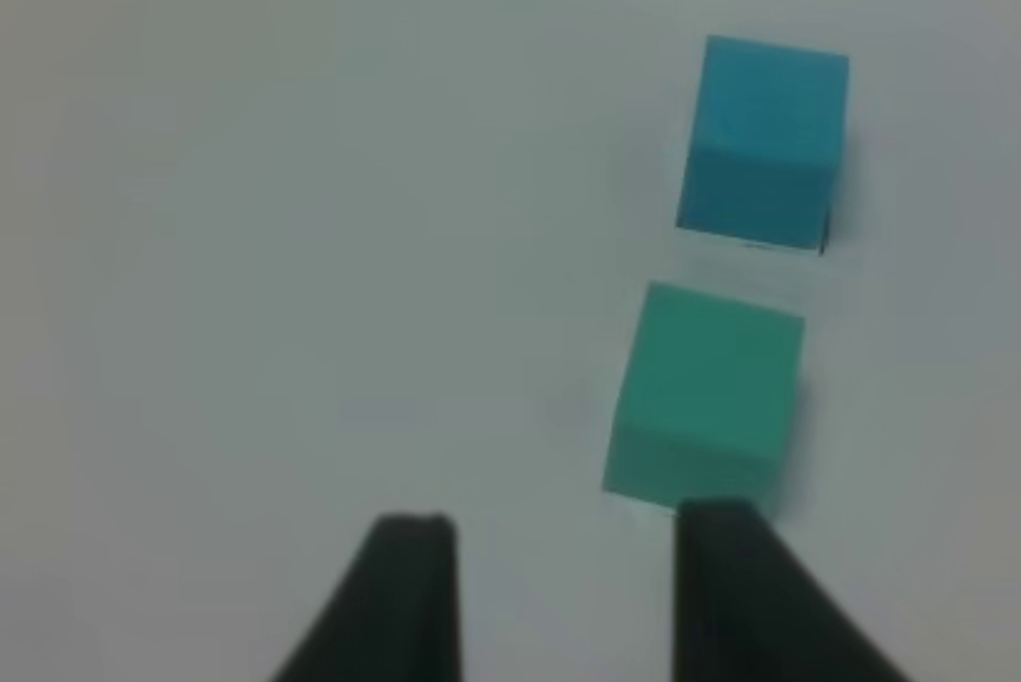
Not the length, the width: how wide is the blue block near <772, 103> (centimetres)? The real-world width of the blue block near <772, 103> is close to 3.8 cm.
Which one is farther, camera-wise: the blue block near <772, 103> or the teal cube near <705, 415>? Of the blue block near <772, 103> and the teal cube near <705, 415>, the camera is farther from the blue block.
